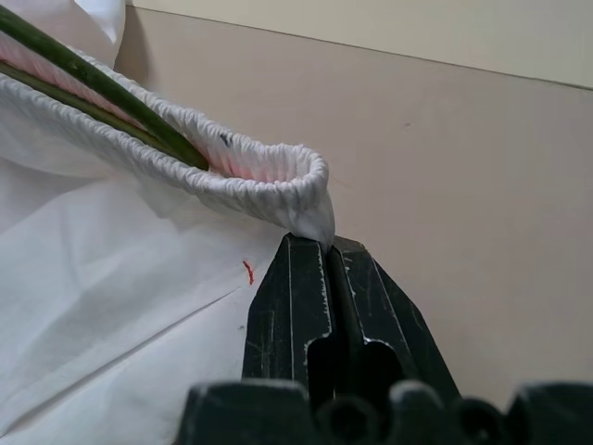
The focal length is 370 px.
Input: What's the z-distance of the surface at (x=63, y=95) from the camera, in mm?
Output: The surface at (x=63, y=95) sits about 91 millimetres away.
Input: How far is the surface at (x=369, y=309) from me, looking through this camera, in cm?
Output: That's 6.3 centimetres.
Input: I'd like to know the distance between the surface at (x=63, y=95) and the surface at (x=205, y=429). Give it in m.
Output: My estimate is 0.087 metres.
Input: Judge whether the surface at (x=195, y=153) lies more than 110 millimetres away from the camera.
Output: No.
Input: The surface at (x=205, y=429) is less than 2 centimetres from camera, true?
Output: No.
